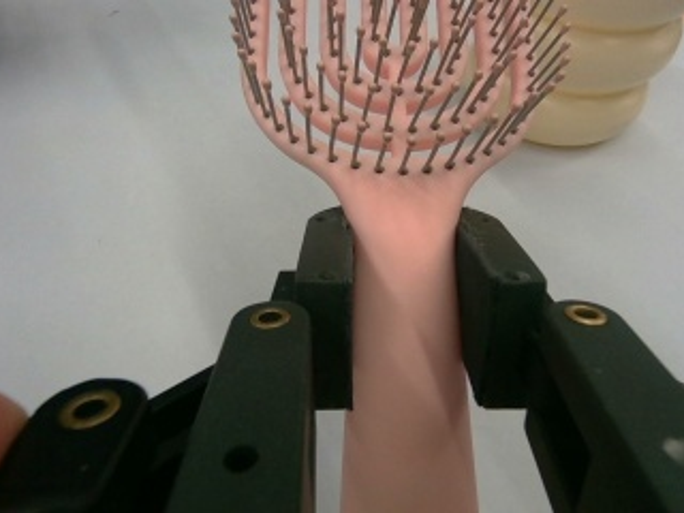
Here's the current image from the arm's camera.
Input: What's the z-distance of the spot at <372, 296> from the camera? Use centimeters. Tell me briefly.
Output: Roughly 9.4 centimeters.
Input: Could you estimate how far the spot at <458, 300> is from the camera? Use centimeters. Tell me briefly.
Output: Roughly 9.5 centimeters from the viewpoint.
Input: Could you tell me how far apart the spot at <565, 268> and the spot at <343, 184> really are? Use centimeters. Tell me briefly.
Output: Just about 14.6 centimeters.
Input: From the camera's point of view, is the spot at <167, 33> or the spot at <565, 268> farther away? Tell me briefly.
Output: The spot at <167, 33> lies farther out.
Input: Give me the range from the camera to the spot at <343, 184>. Use centimeters. Tell me briefly.
Output: Around 9.7 centimeters.
Input: Please report the distance between the lens and the spot at <411, 268>. Use centimeters. Tell me briefly.
Output: Roughly 9.4 centimeters from the viewpoint.
